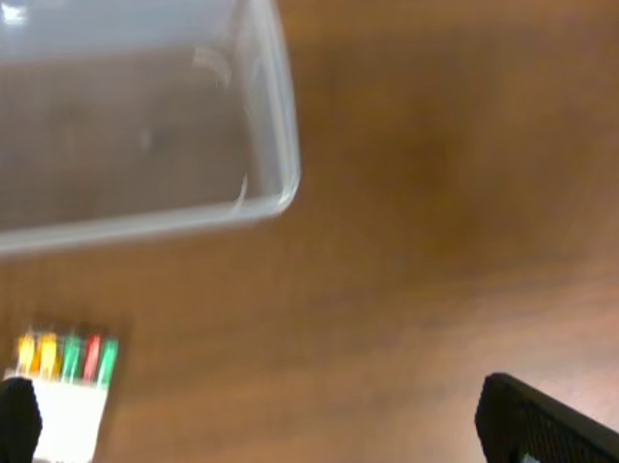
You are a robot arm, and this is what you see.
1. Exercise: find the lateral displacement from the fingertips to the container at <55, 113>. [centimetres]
From here, 16.9 centimetres to the left.
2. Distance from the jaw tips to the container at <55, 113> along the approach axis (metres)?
I'd say 0.313 metres.
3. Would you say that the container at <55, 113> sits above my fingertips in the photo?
Yes.
